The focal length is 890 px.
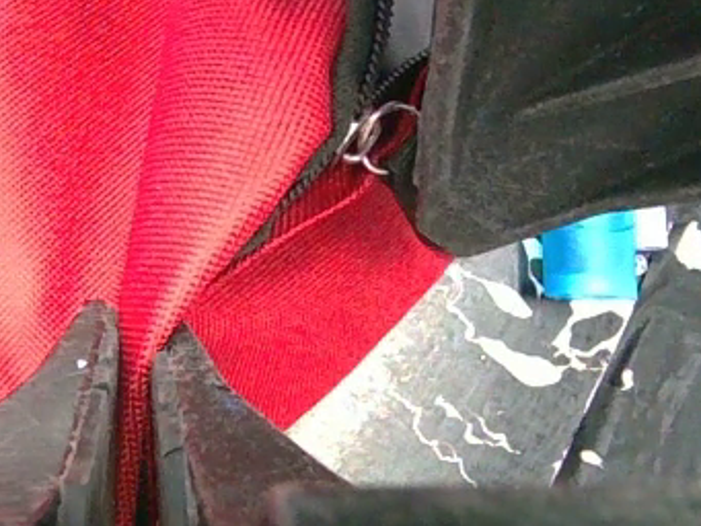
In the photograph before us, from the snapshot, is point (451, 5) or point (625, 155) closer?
point (451, 5)

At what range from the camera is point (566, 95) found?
0.127 m

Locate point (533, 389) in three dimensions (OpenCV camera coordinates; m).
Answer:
(0.051, 0.036, 0.277)

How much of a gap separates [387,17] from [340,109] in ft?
0.058

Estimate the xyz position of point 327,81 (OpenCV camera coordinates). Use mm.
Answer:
(-4, -27, 133)

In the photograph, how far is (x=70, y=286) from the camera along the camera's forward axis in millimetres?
166

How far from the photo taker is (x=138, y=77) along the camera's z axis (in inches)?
7.05

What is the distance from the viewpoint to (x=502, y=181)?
143 millimetres

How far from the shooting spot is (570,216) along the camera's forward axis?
0.147 metres

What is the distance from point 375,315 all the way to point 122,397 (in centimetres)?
6.9

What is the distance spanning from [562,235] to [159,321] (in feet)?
0.568

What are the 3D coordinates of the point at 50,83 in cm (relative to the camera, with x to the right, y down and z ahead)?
(-6.1, -3.7, 17.1)

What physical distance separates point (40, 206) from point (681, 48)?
0.112 meters

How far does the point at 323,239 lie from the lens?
0.527 feet

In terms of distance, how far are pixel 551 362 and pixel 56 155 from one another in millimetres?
167

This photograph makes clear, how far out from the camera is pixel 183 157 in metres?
0.130

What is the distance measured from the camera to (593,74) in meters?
0.123

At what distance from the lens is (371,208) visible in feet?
0.545

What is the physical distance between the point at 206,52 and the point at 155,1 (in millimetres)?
58
